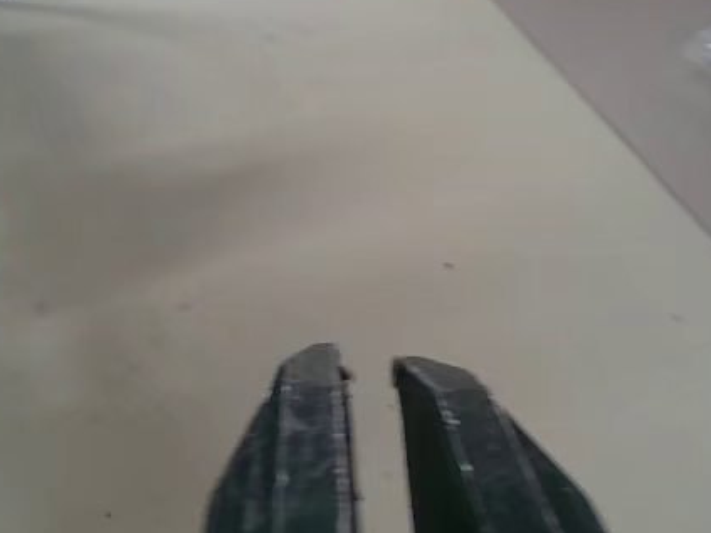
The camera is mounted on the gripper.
Query: What depth does the camera see the spot at <622, 131> at? A rough figure will do.
Result: Around 12 inches.
Query: What depth does the camera see the spot at <489, 468> at? A rough figure will do.
Result: Around 3 inches.
Query: What depth does the camera see the spot at <298, 89> at? A rough figure will do.
Result: Around 11 inches.
Query: What depth does the camera see the spot at <609, 121> at? A rough figure will do.
Result: Around 12 inches.
Query: What depth does the camera see the spot at <419, 375> at? A rough figure will do.
Result: Around 3 inches.
Query: What depth does the camera see the spot at <701, 237> at? A rough figure will do.
Result: Around 11 inches.
Query: Between the spot at <609, 121> and the spot at <298, 89>, how far is it? A rough figure will do.
Result: Around 6 inches.
Query: Estimate the distance that separates the spot at <622, 131> and the spot at <518, 523>. A rough figure will do.
Result: Around 11 inches.
